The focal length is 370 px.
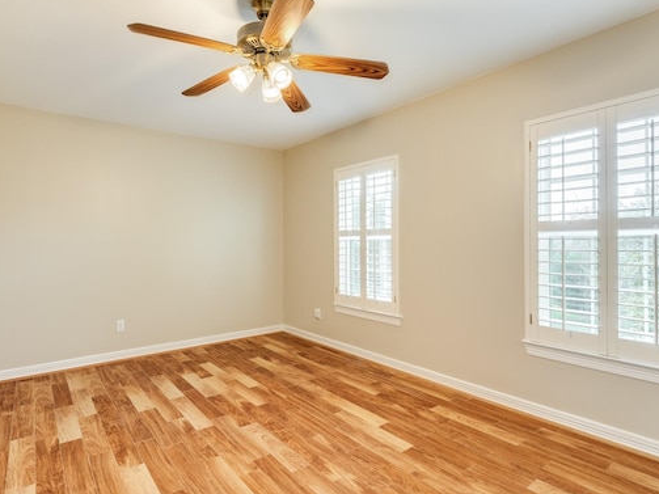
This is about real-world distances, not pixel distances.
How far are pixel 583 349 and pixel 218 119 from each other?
373 cm

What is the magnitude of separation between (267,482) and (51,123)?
3.81 m

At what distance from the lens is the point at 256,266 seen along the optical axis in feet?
16.6

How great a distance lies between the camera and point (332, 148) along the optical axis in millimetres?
4468

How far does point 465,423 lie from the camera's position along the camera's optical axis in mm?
2641

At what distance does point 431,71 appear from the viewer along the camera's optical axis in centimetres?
290

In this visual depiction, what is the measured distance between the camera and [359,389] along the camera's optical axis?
3210 millimetres

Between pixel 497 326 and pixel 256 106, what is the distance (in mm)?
2863

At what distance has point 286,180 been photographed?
208 inches

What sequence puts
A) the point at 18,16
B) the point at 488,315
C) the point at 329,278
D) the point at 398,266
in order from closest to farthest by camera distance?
the point at 18,16 → the point at 488,315 → the point at 398,266 → the point at 329,278

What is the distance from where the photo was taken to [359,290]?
4.14 meters

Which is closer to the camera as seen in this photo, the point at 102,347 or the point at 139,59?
the point at 139,59

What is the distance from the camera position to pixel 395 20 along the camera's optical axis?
2.22 m

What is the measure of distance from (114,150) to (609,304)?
15.0ft

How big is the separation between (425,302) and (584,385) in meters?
1.29

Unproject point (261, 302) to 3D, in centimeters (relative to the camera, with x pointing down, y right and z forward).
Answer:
(76, -96, 511)

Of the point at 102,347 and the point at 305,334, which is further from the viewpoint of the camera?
the point at 305,334

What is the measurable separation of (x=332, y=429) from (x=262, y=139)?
3.48 meters

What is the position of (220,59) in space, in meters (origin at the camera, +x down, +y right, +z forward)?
(-1.34, -0.78, 2.58)

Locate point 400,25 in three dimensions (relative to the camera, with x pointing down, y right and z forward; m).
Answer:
(-1.36, 0.43, 2.27)

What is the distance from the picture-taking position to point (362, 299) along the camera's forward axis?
13.5ft

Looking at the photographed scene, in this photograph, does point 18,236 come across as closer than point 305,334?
Yes

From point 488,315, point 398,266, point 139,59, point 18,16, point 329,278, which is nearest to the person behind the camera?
point 18,16
